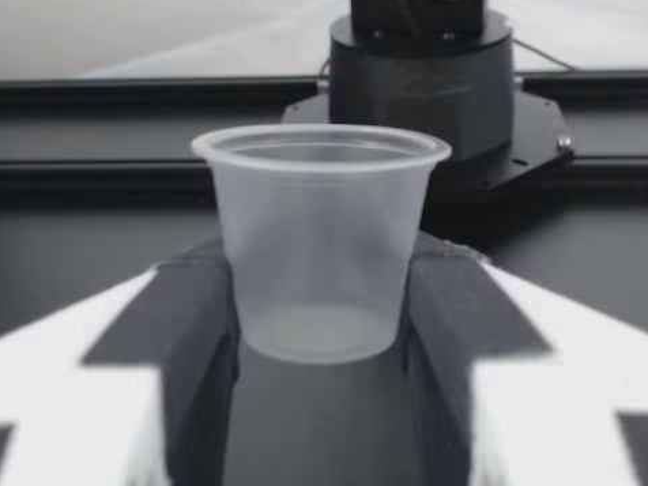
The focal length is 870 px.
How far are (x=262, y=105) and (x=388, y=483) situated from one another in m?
0.451

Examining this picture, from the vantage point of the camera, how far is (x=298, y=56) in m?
0.888

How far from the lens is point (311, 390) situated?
0.400 meters

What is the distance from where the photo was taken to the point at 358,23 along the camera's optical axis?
554mm

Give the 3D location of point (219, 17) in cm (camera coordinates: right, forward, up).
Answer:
(-10.4, 86.3, 22.7)

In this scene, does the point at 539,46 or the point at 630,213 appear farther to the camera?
the point at 539,46

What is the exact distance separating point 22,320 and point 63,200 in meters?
0.141

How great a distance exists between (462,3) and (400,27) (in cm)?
4.1

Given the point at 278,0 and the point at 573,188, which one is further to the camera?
the point at 278,0

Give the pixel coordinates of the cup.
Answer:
(319, 241)

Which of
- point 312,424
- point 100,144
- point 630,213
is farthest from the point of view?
point 100,144

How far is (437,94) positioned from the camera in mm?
522

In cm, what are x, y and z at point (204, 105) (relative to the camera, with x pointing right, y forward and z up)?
(-10.2, 74.0, 11.8)

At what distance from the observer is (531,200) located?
0.541 metres

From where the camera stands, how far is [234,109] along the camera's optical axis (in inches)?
28.72

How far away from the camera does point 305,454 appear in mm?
366

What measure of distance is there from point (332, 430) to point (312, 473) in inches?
1.00

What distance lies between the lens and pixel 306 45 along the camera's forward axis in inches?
34.77
